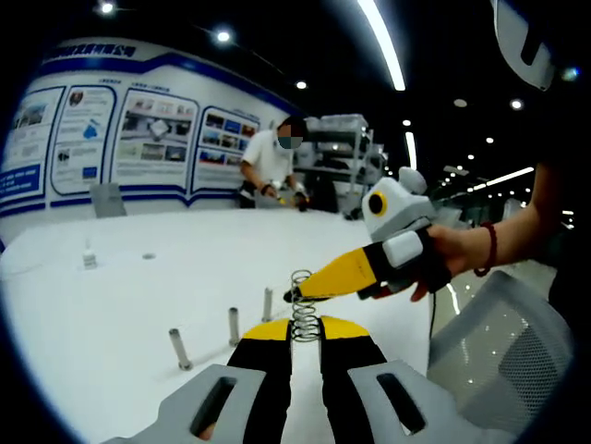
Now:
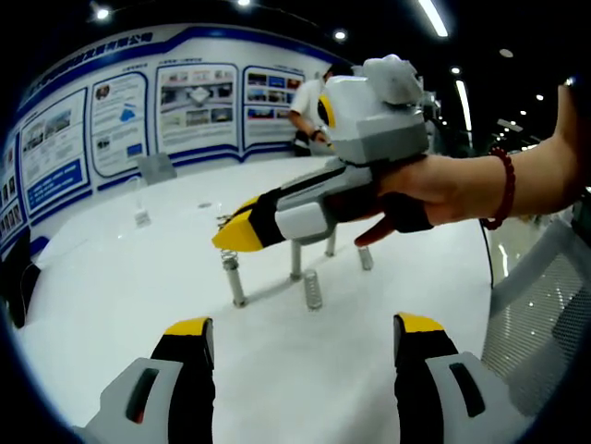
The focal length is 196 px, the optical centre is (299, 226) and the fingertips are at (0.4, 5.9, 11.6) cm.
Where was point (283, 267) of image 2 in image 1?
[223, 334]
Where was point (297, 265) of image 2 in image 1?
[235, 331]
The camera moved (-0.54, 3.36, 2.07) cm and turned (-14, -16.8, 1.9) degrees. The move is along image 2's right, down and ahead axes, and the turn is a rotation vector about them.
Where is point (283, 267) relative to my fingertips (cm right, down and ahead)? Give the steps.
Same point in image 1: (223, 334)
Lens distortion: too large to triangulate
Depth ≈ 25.7 cm
Right of the camera = (x − centre x) × depth ÷ focal length = (283 − 299) × 25.7 ÷ 196 = -2.1 cm
Down from the camera = (y − centre y) × depth ÷ focal length = (267 − 226) × 25.7 ÷ 196 = 5.4 cm
From the fingertips = (right, down, depth) − fingertips = (-2.1, 5.4, 25.7) − (0.4, 5.9, 11.6) = (-2.5, -0.5, 14.1) cm
Between the fingers? no
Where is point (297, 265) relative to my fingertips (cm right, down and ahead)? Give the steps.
Same point in image 1: (235, 331)
Lens distortion: too large to triangulate
Depth ≈ 22.7 cm
Right of the camera = (x − centre x) × depth ÷ focal length = (297 − 299) × 22.7 ÷ 196 = -0.2 cm
Down from the camera = (y − centre y) × depth ÷ focal length = (265 − 226) × 22.7 ÷ 196 = 4.5 cm
From the fingertips = (right, down, depth) − fingertips = (-0.2, 4.5, 22.7) − (0.4, 5.9, 11.6) = (-0.6, -1.4, 11.1) cm
Between the fingers? no
